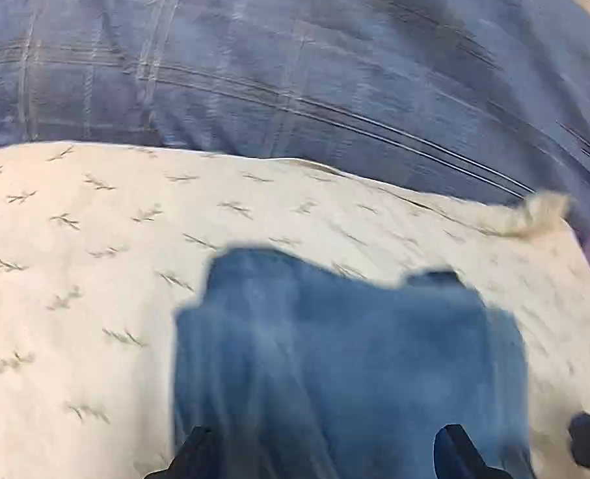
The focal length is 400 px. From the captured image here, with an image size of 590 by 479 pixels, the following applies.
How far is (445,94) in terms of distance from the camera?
1.169 ft

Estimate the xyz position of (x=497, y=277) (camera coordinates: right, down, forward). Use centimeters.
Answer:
(20.4, 3.2, 37.4)

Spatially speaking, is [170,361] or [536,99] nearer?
[170,361]

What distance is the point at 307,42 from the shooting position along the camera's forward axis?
0.33 metres

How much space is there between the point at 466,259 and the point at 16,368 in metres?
0.39

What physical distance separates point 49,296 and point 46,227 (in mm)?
61

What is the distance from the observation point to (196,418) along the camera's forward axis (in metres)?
0.20

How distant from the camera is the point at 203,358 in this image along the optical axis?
0.22 meters

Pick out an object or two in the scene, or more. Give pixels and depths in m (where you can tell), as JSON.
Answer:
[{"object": "blue plaid pillow", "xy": [256, 47], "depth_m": 0.330}, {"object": "blue denim pants", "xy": [341, 424]}]

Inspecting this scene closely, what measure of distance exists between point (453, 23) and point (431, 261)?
0.769 feet

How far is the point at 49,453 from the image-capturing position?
0.540 ft

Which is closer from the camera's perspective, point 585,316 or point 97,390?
point 97,390

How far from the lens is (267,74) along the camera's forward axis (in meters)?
0.34

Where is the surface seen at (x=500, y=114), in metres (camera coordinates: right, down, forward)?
(0.203, -0.138, 0.364)

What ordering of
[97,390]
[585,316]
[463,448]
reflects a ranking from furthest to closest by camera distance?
[585,316], [97,390], [463,448]

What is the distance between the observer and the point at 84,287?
23.8 cm

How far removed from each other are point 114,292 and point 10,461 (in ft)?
0.41

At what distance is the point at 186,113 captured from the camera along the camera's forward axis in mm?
348
